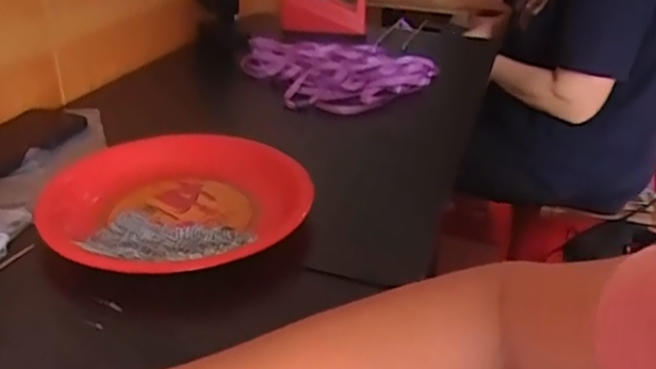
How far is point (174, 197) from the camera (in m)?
0.525
